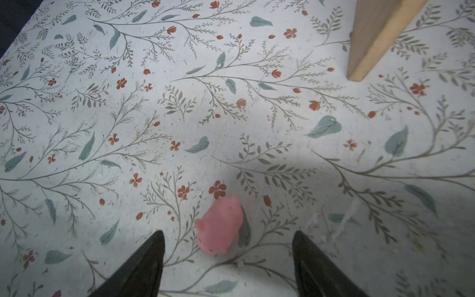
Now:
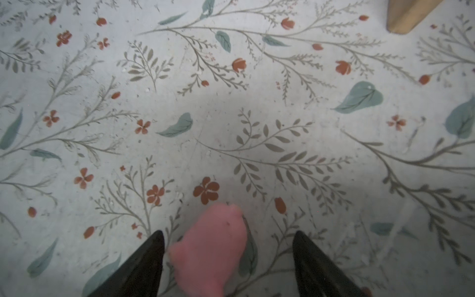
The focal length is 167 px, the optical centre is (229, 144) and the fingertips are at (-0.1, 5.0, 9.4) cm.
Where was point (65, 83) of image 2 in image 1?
[122, 115]
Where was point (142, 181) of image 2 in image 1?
[174, 182]
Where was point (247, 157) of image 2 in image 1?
[245, 167]
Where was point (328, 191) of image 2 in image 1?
[300, 192]
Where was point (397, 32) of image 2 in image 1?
[354, 80]
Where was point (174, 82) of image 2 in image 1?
[196, 114]
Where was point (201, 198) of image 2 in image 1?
[214, 195]
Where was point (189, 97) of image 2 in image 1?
[207, 125]
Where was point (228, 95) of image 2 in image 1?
[234, 124]
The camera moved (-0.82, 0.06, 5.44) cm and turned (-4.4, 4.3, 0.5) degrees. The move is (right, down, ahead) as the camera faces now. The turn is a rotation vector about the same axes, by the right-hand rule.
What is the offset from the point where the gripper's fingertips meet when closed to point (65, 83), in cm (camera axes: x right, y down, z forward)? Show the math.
In image 1: (122, 115)
Lens distortion: small
Corrected for the turn = (122, 115) rotated by (4.4, -4.3, -0.5) degrees = (101, 101)
Parallax in x = 101 - 65 = 36 px
Pixels from centre = 101 - 229 = -128 px
Depth = (focal length * move right - pixels from centre * move ahead) / parallax = (167 * (-0.82) - (-128) * 5.44) / 36 = (-136.94 - (-696.32)) / 36 = 559.38 / 36 = 15.5 cm
Right of the camera ~ -15.2 cm
Down from the camera ~ -5.3 cm
From the fingertips = (right, down, depth) - fingertips = (-15.2, -5.3, 15.5) - (-0.1, 5.0, 9.4) = (-15.1, -10.3, 6.1) cm
Between the fingers? no
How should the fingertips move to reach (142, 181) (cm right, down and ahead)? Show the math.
In image 1: (174, 182)
Lens distortion: small
Corrected for the turn = (174, 182) rotated by (4.4, -4.3, -0.5) degrees = (161, 170)
Parallax in x = 161 - 142 = 19 px
Pixels from centre = 161 - 229 = -68 px
Depth = (focal length * move right - pixels from centre * move ahead) / parallax = (167 * (-0.82) - (-68) * 5.44) / 19 = (-136.94 - (-369.92)) / 19 = 232.98 / 19 = 12.3 cm
Right of the camera = (x - centre x) * depth / focal length = (142 - 229) * 12.3 / 167 = -6.4 cm
Down from the camera = (y - centre y) * depth / focal length = (181 - 144) * 12.3 / 167 = 2.7 cm
From the fingertips = (right, down, depth) - fingertips = (-6.4, 2.7, 12.3) - (-0.1, 5.0, 9.4) = (-6.3, -2.3, 2.9) cm
Between the fingers? no
